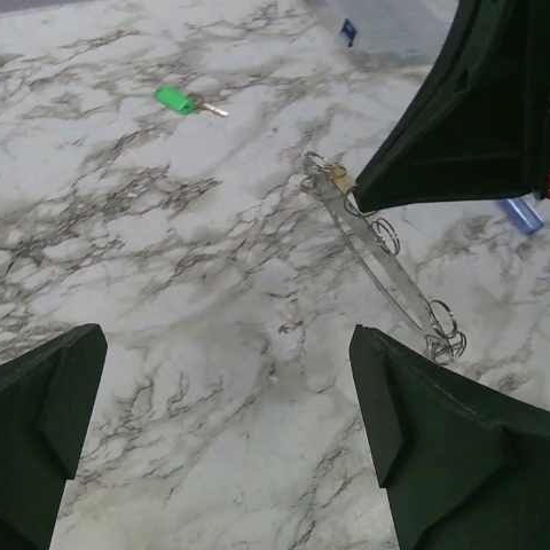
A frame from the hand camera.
**Question:** What's the spacing between the jaw tips and the green-tagged key seen at (182,103), in centimetres?
**Answer:** About 42.3cm straight-line.

